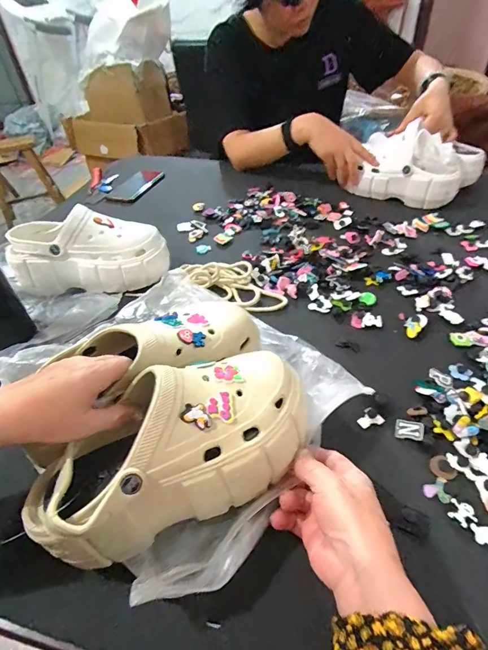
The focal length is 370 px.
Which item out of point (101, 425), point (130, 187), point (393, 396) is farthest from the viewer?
point (130, 187)

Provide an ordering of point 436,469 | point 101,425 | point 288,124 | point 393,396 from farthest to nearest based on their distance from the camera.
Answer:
point 288,124 > point 393,396 > point 436,469 > point 101,425

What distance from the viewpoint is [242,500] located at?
324mm

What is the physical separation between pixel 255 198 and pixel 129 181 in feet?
1.084

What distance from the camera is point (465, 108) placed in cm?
129.4

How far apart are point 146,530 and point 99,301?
393 millimetres

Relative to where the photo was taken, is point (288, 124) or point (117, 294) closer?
point (117, 294)

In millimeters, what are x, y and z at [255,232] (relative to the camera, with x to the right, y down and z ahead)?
(21, -179, 719)

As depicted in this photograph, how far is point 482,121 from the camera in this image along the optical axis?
130.8 centimetres

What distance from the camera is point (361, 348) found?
488 millimetres

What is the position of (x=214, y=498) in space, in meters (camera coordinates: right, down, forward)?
(-0.025, 0.146, 0.312)

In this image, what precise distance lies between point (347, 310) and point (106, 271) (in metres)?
0.374

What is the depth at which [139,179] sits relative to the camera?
3.009 feet

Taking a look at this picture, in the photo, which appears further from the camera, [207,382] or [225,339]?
[225,339]

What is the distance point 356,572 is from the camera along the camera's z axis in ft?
0.818

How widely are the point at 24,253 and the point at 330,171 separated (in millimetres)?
615

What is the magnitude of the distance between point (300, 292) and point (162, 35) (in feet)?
7.414

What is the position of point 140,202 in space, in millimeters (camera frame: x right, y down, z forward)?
(-243, -288, 874)

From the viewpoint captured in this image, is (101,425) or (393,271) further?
(393,271)

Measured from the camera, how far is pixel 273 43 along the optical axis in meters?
0.882

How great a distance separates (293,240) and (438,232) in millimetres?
271

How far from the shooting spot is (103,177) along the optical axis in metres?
0.933

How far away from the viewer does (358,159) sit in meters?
0.761
